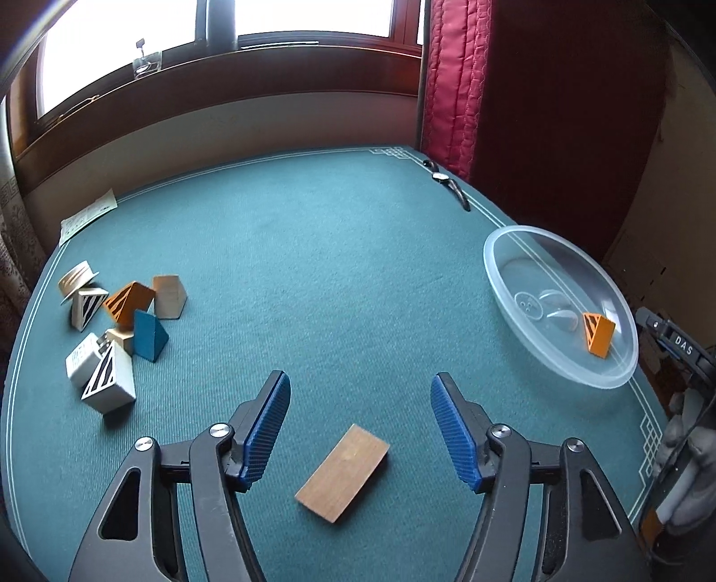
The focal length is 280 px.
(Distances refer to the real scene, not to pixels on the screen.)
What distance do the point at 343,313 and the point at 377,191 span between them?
234 mm

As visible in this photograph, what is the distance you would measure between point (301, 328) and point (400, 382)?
88 millimetres

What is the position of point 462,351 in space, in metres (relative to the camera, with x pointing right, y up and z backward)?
(0.086, -0.040, -0.213)

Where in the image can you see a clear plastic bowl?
(501, 273)

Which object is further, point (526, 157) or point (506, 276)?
point (526, 157)

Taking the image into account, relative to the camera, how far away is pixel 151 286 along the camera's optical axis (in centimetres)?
23.0

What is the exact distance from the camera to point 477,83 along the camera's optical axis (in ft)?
1.065

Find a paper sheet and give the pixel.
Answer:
(87, 215)

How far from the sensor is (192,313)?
215 millimetres

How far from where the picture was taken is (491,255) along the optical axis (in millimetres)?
246

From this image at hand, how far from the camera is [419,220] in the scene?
0.340 meters

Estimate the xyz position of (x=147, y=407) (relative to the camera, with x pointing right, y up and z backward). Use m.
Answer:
(-0.160, -0.079, -0.152)

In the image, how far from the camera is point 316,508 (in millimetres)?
120

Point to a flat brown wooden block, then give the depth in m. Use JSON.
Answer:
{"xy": [343, 473], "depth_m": 0.135}

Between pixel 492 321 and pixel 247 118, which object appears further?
pixel 247 118

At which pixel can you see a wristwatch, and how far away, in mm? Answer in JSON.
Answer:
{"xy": [448, 184], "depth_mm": 425}

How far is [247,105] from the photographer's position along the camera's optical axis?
1.376 ft

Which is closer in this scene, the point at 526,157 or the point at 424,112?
the point at 526,157

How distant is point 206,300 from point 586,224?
117.0 cm

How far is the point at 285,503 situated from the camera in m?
0.130

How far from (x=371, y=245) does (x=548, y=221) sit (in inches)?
25.17
